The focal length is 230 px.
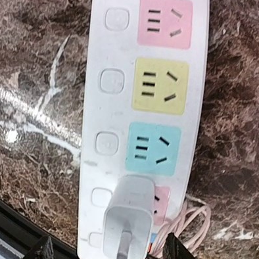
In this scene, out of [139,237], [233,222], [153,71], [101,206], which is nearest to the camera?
[139,237]

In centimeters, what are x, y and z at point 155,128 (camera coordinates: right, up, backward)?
(1.7, 0.1, -14.5)

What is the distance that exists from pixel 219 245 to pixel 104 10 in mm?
226

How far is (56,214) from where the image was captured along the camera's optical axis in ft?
0.664

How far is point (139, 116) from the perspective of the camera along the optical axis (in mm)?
144

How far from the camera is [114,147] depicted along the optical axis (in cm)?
15.0

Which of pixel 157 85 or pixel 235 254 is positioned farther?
pixel 235 254

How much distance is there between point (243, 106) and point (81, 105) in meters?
0.131

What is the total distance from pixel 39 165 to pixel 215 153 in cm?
15.4

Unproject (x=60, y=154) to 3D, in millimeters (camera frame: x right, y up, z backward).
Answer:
(-60, -22, -189)

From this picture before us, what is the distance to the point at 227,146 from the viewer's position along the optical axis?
0.566 feet

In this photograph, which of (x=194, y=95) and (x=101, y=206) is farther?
(x=101, y=206)

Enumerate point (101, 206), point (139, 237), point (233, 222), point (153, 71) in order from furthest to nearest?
point (233, 222) → point (101, 206) → point (153, 71) → point (139, 237)

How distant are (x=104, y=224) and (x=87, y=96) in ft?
0.267

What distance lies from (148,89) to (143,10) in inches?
2.03

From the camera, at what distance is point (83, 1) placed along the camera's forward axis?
0.161m

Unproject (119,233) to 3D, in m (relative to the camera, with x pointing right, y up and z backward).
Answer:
(-0.004, -0.057, -0.115)

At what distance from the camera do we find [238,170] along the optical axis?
175 mm

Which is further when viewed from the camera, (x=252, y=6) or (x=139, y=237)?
(x=252, y=6)

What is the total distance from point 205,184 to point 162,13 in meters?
0.137

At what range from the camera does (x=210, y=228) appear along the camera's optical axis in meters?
0.189

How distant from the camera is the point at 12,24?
0.556 ft

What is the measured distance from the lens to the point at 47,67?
0.573 feet
